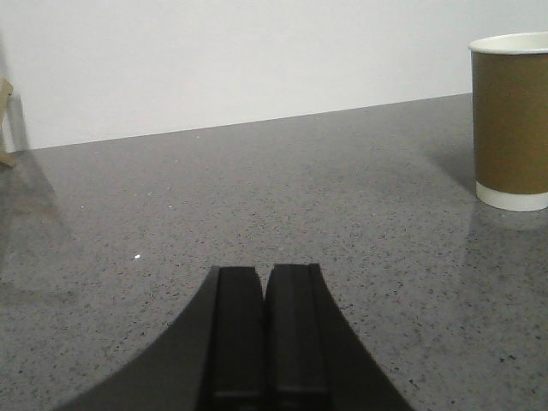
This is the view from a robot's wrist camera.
Can you tell me whether pixel (91, 218) or pixel (530, 55) is closer to the camera? Return JSON. -> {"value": "pixel (530, 55)"}
does pixel (509, 363) exceed 0.1 metres in distance from the camera
Return JSON. -> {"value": true}
Distance of pixel (259, 95) from the lens? (Unit: m) Return JSON. -> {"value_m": 0.700}
which of pixel (118, 251) and pixel (168, 322) does the camera see from farther away
Return JSON. -> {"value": "pixel (118, 251)"}
How far are pixel (189, 239) and pixel (259, 95) from each other? (Unit: m) Return JSON. -> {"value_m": 0.387}
distance from camera to pixel (189, 239)? (Unit: m) Return JSON. -> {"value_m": 0.373}
